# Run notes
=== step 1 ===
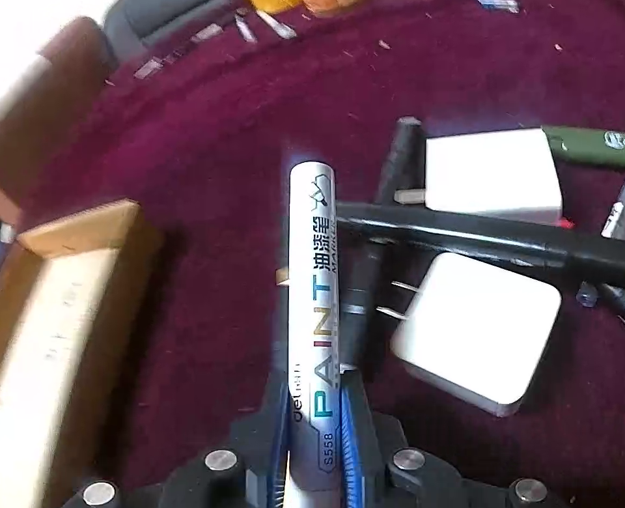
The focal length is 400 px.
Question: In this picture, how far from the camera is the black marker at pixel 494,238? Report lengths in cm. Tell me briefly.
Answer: 13.2 centimeters.

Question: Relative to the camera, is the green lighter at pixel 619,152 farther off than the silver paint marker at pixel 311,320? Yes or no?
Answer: yes

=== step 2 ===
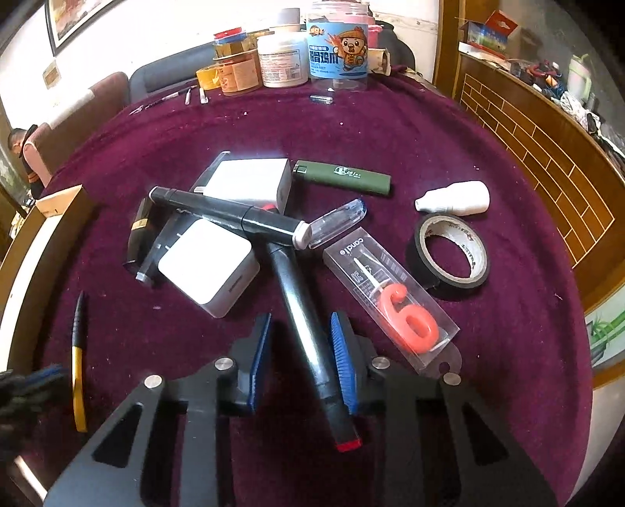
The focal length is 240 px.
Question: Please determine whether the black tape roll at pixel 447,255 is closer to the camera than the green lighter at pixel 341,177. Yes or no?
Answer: yes

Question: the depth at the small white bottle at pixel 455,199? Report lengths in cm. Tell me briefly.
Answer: Its depth is about 14.9 centimeters.

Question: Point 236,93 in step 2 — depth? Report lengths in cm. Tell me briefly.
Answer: About 35.5 centimeters.

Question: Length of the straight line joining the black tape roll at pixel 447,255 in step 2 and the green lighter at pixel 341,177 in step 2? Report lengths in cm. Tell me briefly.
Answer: Just about 9.8 centimeters.

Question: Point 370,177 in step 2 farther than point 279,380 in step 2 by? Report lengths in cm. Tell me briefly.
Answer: 6.2 centimeters more distance.

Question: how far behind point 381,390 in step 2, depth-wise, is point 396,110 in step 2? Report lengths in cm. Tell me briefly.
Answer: 19.8 centimeters behind.

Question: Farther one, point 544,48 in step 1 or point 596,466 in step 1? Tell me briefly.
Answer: Point 544,48 in step 1 is more distant.

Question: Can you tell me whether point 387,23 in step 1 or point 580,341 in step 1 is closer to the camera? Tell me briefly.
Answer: Closer: point 580,341 in step 1

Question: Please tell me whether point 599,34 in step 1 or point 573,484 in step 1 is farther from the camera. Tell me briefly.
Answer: The more distant is point 599,34 in step 1.

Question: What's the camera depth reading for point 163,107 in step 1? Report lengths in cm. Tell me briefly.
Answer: Estimated at 42.2 centimeters.

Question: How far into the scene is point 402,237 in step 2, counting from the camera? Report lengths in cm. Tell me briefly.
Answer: Looks like 15.6 centimeters.

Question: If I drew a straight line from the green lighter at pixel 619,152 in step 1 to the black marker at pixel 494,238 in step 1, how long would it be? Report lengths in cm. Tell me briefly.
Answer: My estimate is 9.5 centimeters.

